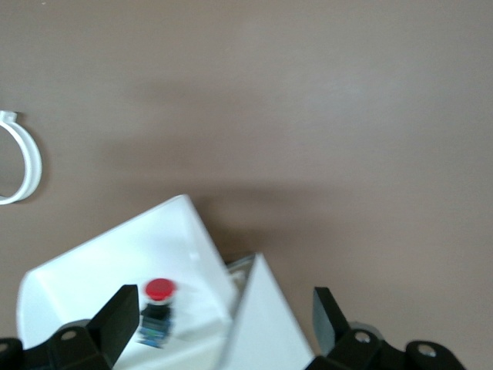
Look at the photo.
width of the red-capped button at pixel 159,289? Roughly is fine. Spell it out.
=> Four centimetres
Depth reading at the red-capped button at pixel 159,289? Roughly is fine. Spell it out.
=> Thirty-seven centimetres
